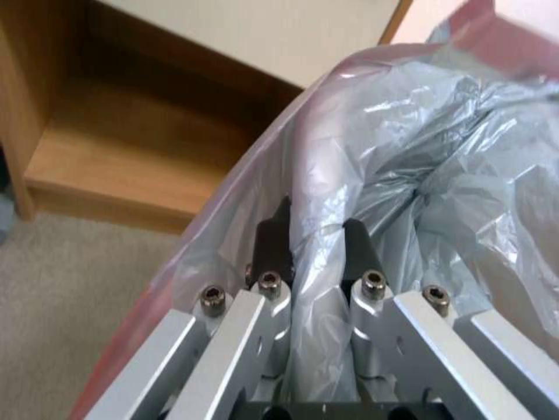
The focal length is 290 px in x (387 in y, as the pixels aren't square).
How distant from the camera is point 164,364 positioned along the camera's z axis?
0.231ft

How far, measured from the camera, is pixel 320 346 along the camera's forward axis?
0.09 metres

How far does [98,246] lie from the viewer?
0.42 metres

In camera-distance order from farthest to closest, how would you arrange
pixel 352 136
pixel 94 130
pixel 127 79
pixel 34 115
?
pixel 127 79 > pixel 94 130 > pixel 34 115 > pixel 352 136

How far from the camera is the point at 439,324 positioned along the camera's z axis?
7.3 cm

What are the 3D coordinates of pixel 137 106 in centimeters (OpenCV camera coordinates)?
(-25.8, -13.9, 50.4)

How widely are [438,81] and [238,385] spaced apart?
0.433 ft

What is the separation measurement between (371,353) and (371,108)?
0.08 m

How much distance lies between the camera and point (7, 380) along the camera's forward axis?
1.030ft

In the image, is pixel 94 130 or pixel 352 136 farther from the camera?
pixel 94 130

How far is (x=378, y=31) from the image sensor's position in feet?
0.99

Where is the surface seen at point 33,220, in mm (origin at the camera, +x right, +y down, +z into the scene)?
(-354, 12, 399)

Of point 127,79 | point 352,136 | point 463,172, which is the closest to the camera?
point 352,136

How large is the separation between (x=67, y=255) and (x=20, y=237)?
59 mm

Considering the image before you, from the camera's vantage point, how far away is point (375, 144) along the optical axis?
12.3 cm

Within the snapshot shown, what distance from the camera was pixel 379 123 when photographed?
0.412ft

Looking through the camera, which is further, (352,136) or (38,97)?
(38,97)

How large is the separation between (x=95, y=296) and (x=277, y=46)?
349 mm

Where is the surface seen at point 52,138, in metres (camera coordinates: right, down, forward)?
(-0.328, -0.076, 0.400)

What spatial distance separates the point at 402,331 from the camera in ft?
0.25

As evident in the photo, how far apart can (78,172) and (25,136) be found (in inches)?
2.50

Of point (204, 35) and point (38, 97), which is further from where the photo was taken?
point (38, 97)

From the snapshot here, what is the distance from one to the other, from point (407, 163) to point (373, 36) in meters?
0.20
